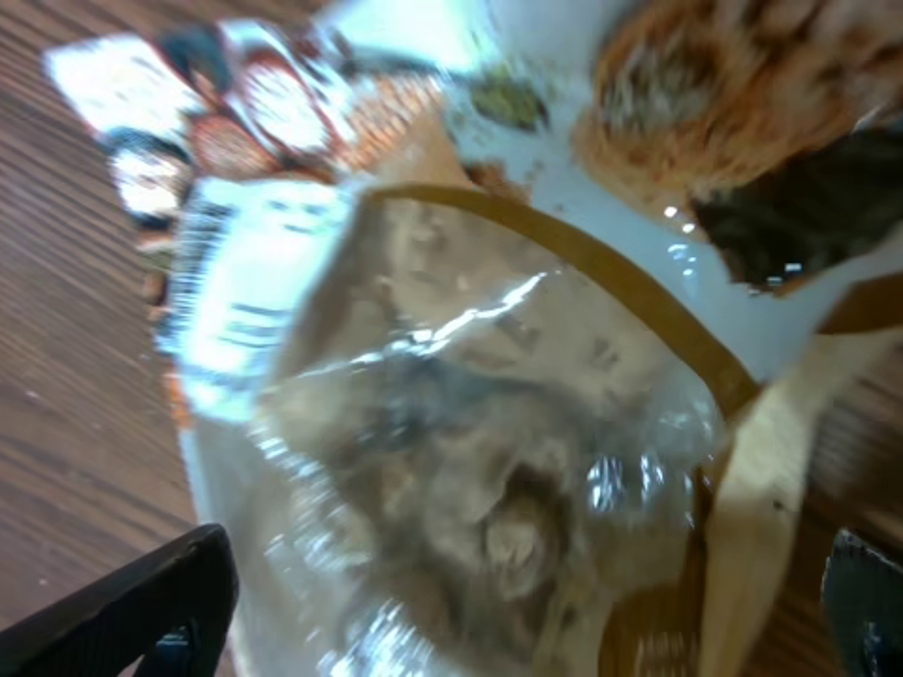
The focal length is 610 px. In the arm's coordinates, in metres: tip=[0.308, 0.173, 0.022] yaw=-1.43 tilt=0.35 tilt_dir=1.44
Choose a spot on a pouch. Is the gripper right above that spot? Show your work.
Pouch: pixel (493, 414)
Where the gripper would land: (552, 508)
Offset right in the image ≈ -0.012 m
Offset up in the image ≈ 0.015 m
Image right, in the arm's axes = (cos(yaw), sin(yaw)) = (cos(-1.43), sin(-1.43)) = (0.140, -0.990)
Image up, in the arm's axes = (-sin(yaw), cos(yaw)) = (0.990, 0.140)
Move = offset right × image right + offset up × image up = -0.012 × (0.140, -0.990) + 0.015 × (0.990, 0.140) = (0.013, 0.014) m
New position = tip + move = (0.308, 0.173) + (0.013, 0.014) = (0.321, 0.187) m
Distance to move = √(0.013² + 0.014²) = 0.019 m
Lined up (within 0.02 m)? 0.019 < 0.02, so yes
